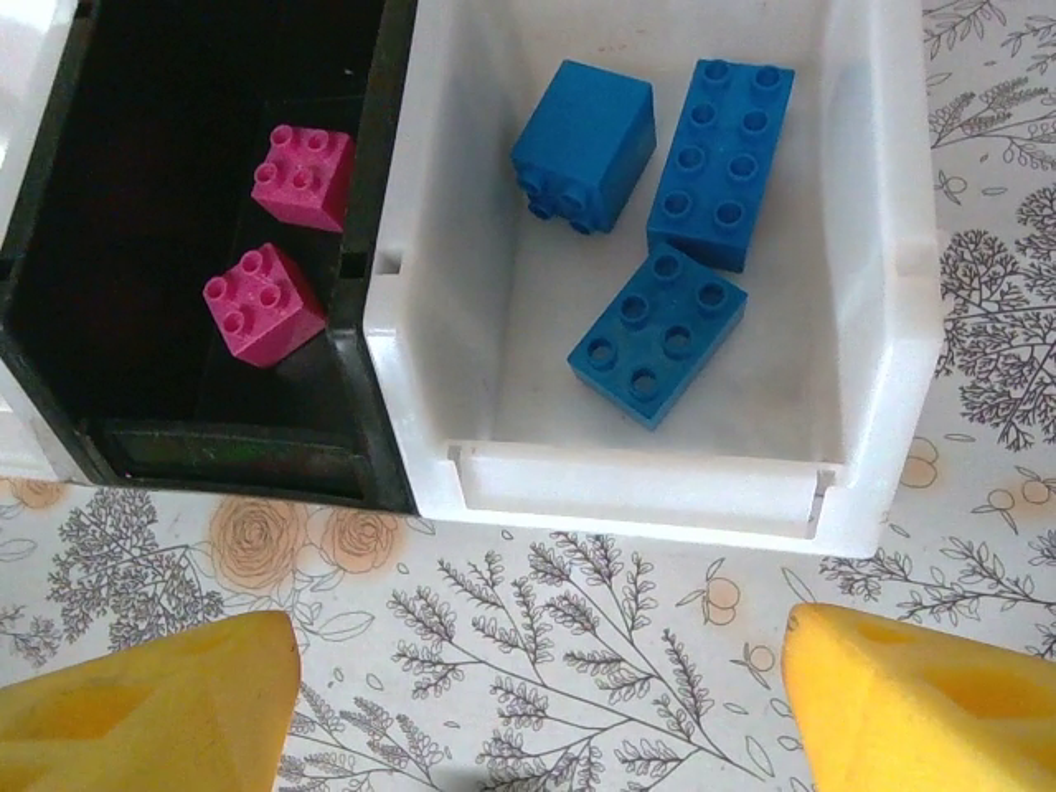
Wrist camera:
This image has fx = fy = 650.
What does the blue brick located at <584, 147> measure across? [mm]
42
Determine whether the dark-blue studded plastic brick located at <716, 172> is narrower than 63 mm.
Yes
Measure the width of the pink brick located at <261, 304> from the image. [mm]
35
